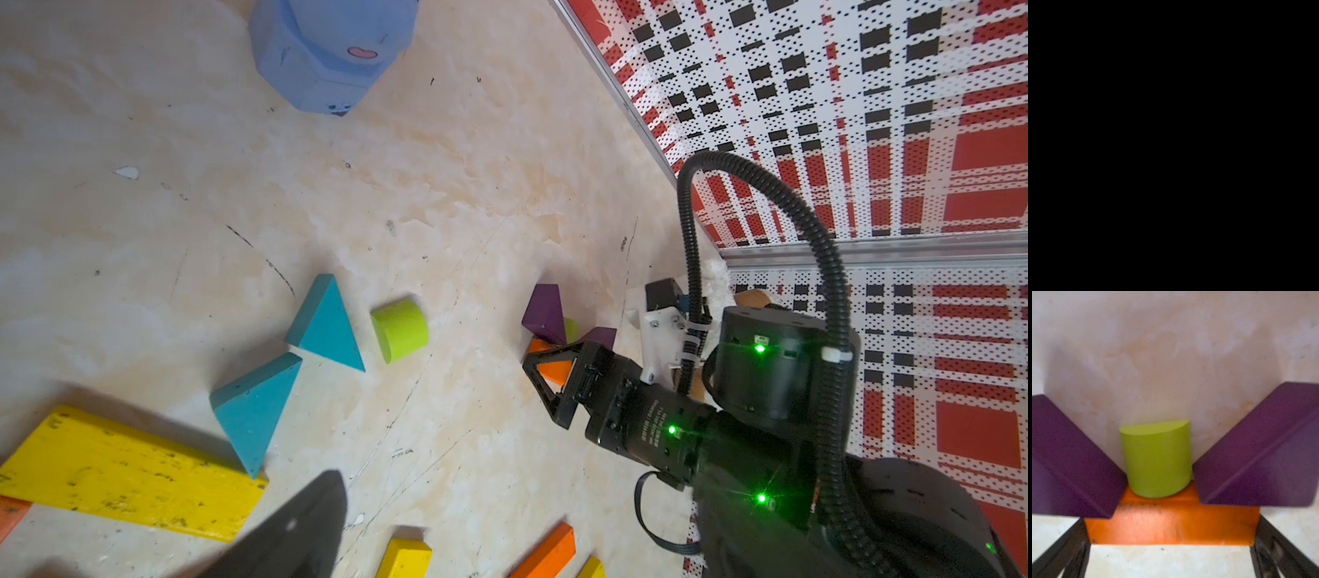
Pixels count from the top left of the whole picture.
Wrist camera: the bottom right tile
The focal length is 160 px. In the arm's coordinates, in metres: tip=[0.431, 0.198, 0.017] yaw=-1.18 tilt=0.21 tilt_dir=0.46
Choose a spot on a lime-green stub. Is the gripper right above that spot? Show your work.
Lime-green stub: at (1156, 460)
Going straight down, the gripper lands at: (1164, 524)
Offset right in the picture ≈ -0.004 m
Offset up in the picture ≈ 0.045 m
Picture right, in the arm's axes = (cos(yaw), sin(yaw)) = (cos(-1.18), sin(-1.18)) = (0.381, -0.925)
Picture up, in the arm's axes = (-sin(yaw), cos(yaw)) = (0.925, 0.381)
Move = offset right × picture right + offset up × picture up = -0.004 × (0.381, -0.925) + 0.045 × (0.925, 0.381) = (0.040, 0.021) m
Goal = tip + move = (0.431, 0.198) + (0.040, 0.021) = (0.471, 0.219) m
Length of the move = √(0.040² + 0.021²) = 0.045 m
Lined up (within 0.02 m)? 0.045 ≥ 0.02, so no
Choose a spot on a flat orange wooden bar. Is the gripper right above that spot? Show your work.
Flat orange wooden bar: at (1171, 524)
Going straight down, the gripper lands at: (1164, 524)
Offset right in the picture ≈ 0.003 m
Offset up in the picture ≈ 0.013 m
Picture right, in the arm's axes = (cos(yaw), sin(yaw)) = (cos(-1.18), sin(-1.18)) = (0.381, -0.925)
Picture up, in the arm's axes = (-sin(yaw), cos(yaw)) = (0.925, 0.381)
Move = offset right × picture right + offset up × picture up = 0.003 × (0.381, -0.925) + 0.013 × (0.925, 0.381) = (0.013, 0.002) m
Goal = tip + move = (0.431, 0.198) + (0.013, 0.002) = (0.444, 0.200) m
Length of the move = √(0.013² + 0.002²) = 0.013 m
Lined up (within 0.02 m)? 0.013 < 0.02, so yes
